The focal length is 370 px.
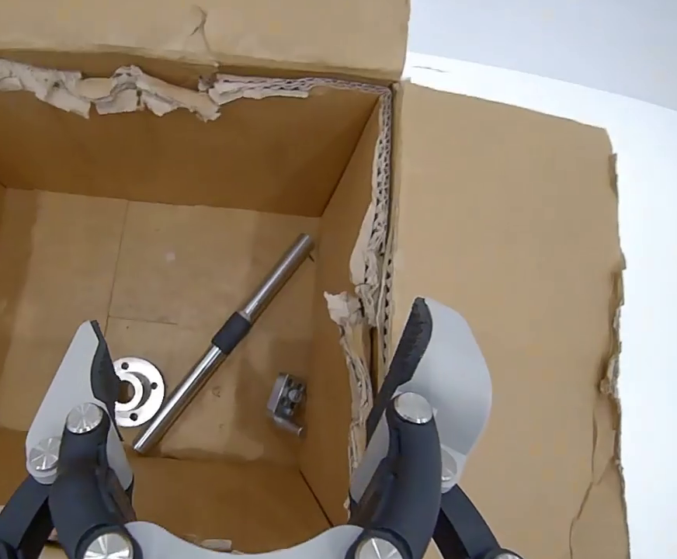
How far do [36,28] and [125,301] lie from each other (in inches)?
7.77

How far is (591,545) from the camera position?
0.588 feet

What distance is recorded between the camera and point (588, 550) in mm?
178

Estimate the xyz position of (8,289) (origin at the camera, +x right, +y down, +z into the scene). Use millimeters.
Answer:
(-284, 7, 269)

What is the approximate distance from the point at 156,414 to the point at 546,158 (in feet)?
1.009

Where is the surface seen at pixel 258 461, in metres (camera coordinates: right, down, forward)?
(-0.067, 0.147, 0.286)

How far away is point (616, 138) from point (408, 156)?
37.4cm

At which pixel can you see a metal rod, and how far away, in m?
(242, 322), 0.295 m

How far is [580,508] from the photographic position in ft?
0.595

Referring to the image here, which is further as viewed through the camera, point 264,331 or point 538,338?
point 264,331

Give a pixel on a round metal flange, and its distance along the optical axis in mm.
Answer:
(137, 390), 269 mm

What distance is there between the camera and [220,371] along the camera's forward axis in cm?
29.5

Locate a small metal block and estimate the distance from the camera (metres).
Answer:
(288, 399), 0.284 metres

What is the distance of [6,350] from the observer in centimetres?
25.8

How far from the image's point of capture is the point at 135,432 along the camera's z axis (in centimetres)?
26.6

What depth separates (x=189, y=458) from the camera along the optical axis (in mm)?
272

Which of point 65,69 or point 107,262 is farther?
point 107,262

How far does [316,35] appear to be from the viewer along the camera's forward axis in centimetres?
18.6

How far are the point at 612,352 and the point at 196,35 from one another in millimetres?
259
